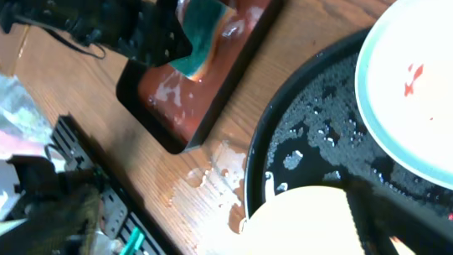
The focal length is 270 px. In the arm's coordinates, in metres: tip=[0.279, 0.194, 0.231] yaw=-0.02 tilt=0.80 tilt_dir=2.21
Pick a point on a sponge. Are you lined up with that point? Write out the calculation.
Sponge: at (208, 14)
Going straight down, the gripper lands at: (335, 168)
Offset right in the picture: about -0.149 m
Offset up in the picture: about 0.207 m
Picture right, in the arm's axes = (cos(yaw), sin(yaw)) = (cos(-0.02), sin(-0.02)) = (1.000, -0.020)
Picture up, in the arm's axes = (-sin(yaw), cos(yaw)) = (0.020, 1.000)
Move = offset right * picture right + offset up * picture up = -0.149 * (1.000, -0.020) + 0.207 * (0.020, 1.000) = (-0.145, 0.210) m
New position = tip + move = (0.279, 0.194) + (-0.145, 0.210) = (0.134, 0.404) m
Distance to move = sqrt((-0.145)^2 + 0.210^2) = 0.255 m
Lined up (within 0.02 m)? 0.255 >= 0.02, so no
